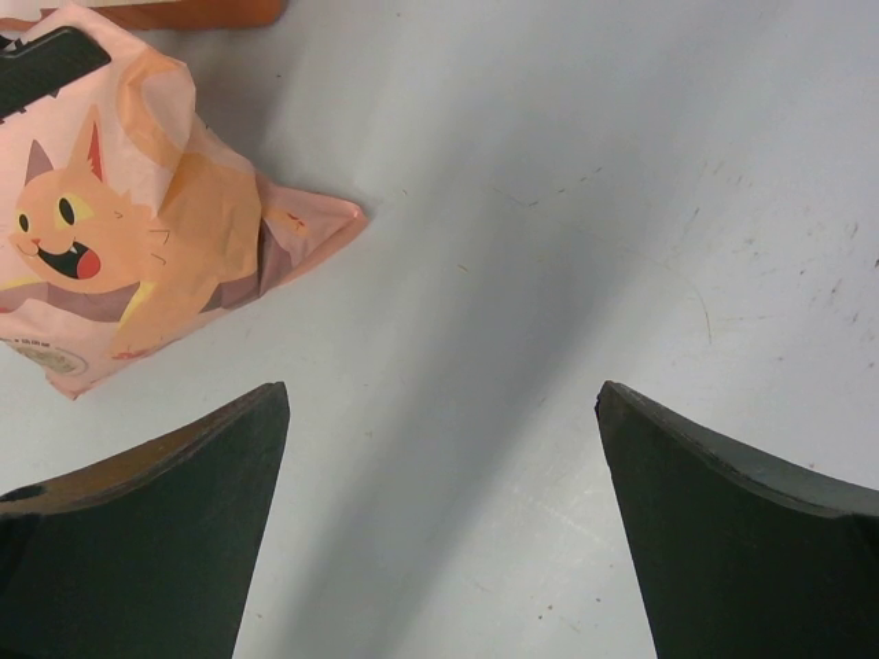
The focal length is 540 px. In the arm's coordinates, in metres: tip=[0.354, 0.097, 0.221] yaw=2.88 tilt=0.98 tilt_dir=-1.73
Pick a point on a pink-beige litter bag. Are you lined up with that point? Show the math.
Pink-beige litter bag: at (144, 229)
Going straight down, the gripper lands at: (494, 383)
Error right in the picture ≈ -0.163 m
Error up in the picture ≈ 0.078 m
Picture right, in the arm's axes = (cos(yaw), sin(yaw)) = (cos(2.88), sin(2.88)) = (-0.966, 0.259)
Picture up, in the arm's axes = (-sin(yaw), cos(yaw)) = (-0.259, -0.966)
Move = error right * picture right + error up * picture up = -0.163 * (-0.966, 0.259) + 0.078 * (-0.259, -0.966) = (0.137, -0.118) m
Goal = tip + move = (0.354, 0.097) + (0.137, -0.118) = (0.491, -0.021) m
Distance to move = sqrt(0.137^2 + (-0.118)^2) = 0.181 m
Lined up (within 0.02 m)? 0.181 >= 0.02, so no
